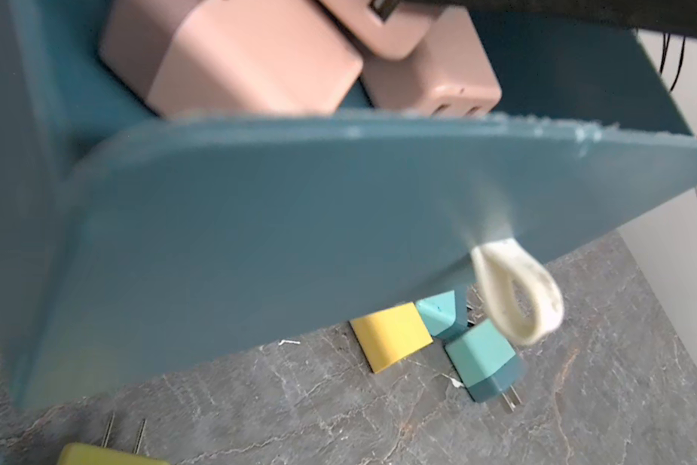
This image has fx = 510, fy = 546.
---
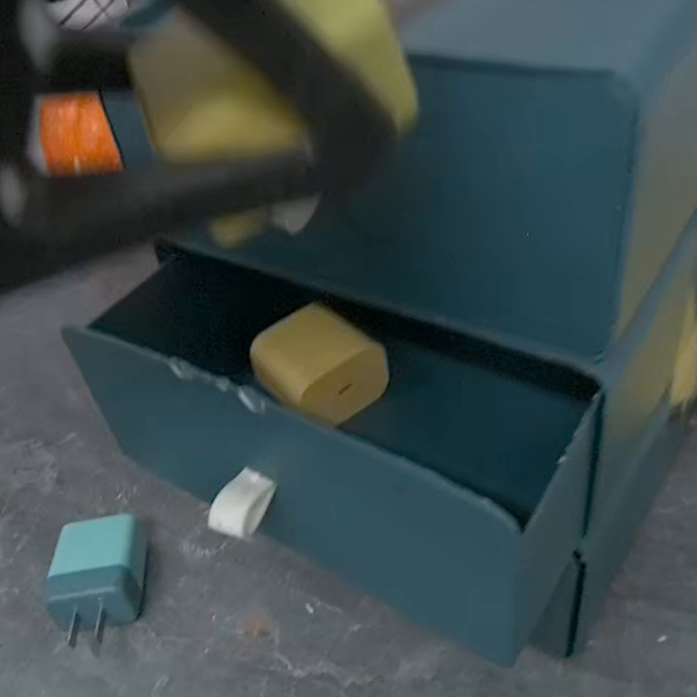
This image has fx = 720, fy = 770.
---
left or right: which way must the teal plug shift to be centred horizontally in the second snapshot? right
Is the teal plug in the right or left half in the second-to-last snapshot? right
